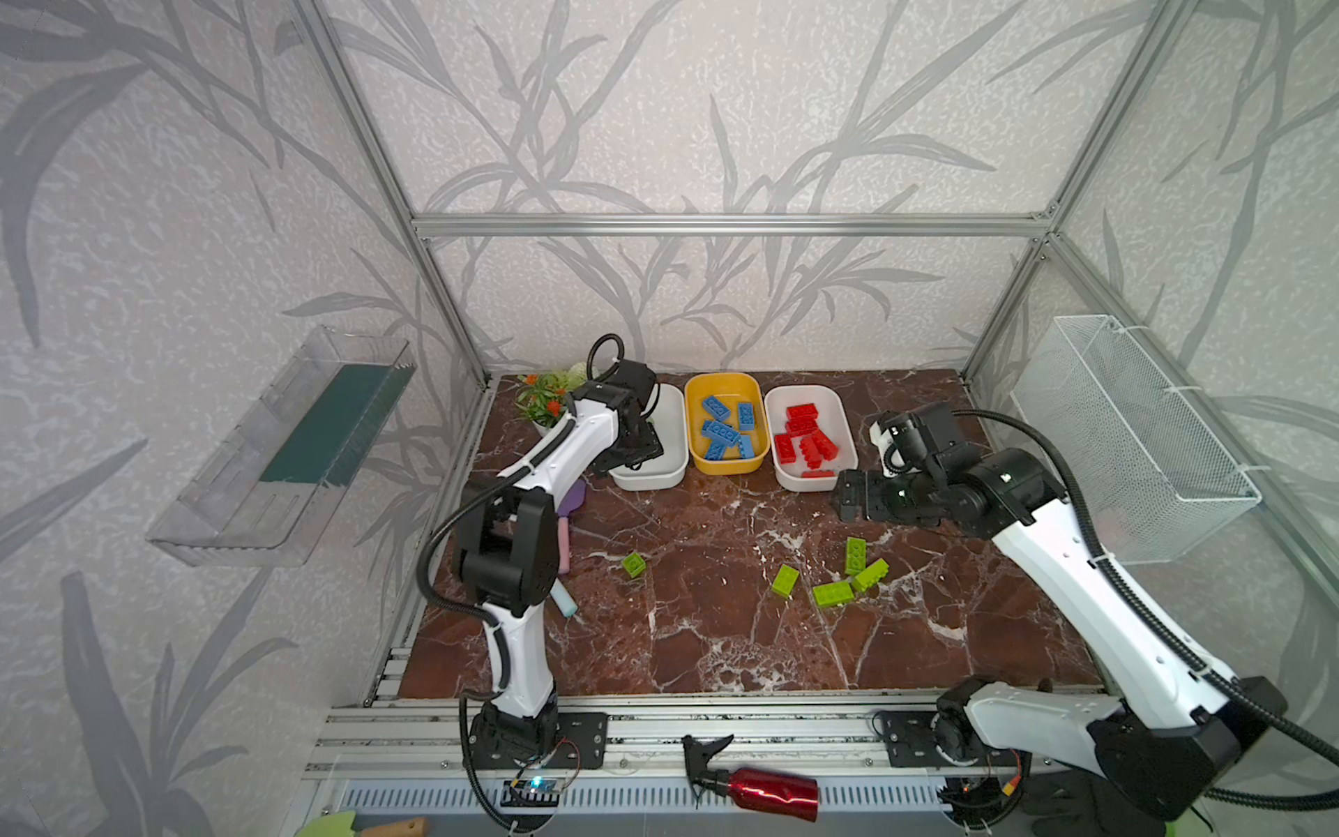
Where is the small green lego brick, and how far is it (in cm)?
(787, 578), 90.1 cm
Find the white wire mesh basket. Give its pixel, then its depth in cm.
(1181, 495), 59.8 cm
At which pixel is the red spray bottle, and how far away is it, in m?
(744, 787), 0.680 m
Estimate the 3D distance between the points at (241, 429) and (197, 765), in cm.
38.0
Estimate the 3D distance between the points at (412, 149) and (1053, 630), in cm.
134.8
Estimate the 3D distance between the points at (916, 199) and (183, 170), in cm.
104.6
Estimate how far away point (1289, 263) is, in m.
0.598
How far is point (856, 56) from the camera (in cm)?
77.6
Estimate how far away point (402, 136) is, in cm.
85.0
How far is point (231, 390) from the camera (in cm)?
62.2
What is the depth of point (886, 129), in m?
0.858
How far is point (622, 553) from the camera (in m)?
0.937
